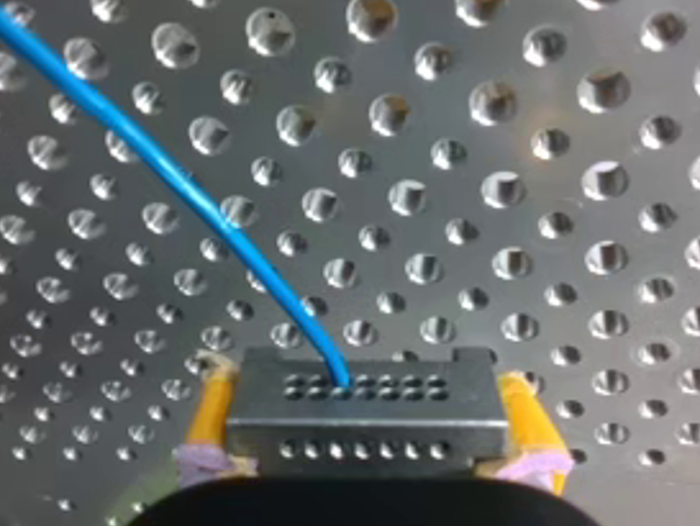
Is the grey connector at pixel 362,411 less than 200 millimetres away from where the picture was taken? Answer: Yep.
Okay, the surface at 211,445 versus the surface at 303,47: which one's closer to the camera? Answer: The surface at 211,445.
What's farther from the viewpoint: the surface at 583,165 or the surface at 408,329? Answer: The surface at 408,329.
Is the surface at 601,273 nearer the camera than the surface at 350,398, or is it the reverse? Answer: The surface at 350,398.
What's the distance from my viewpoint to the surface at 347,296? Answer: Around 189 millimetres.
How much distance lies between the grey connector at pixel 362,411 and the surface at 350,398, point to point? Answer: Around 4 millimetres.
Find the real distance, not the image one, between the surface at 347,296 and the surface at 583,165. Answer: Around 65 millimetres.
